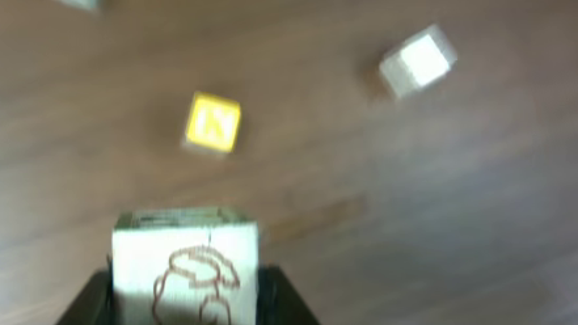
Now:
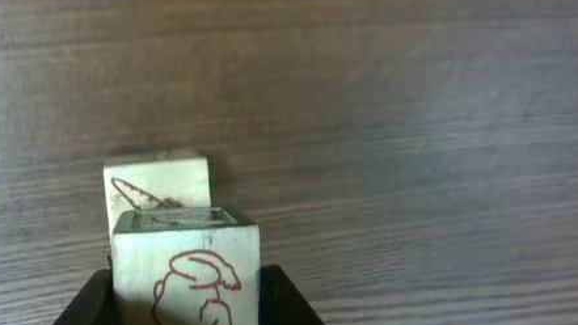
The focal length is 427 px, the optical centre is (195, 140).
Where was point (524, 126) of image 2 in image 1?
hidden
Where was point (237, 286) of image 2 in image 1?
moved
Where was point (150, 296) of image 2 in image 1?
moved
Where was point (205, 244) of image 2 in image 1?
moved
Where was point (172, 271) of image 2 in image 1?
moved
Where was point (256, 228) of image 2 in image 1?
moved
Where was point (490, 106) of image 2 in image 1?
hidden
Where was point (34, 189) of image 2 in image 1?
out of view
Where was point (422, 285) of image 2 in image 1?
out of view
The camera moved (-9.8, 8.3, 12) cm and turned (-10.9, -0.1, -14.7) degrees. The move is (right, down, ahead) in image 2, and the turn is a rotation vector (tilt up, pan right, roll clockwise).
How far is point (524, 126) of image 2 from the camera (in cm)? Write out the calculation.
Match in image 1: hidden, so can't triangulate
Depth by eye ≈ 17.6 cm
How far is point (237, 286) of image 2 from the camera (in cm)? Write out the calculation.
Match in image 1: it moved, so can't triangulate
Depth by eye ≈ 8.4 cm
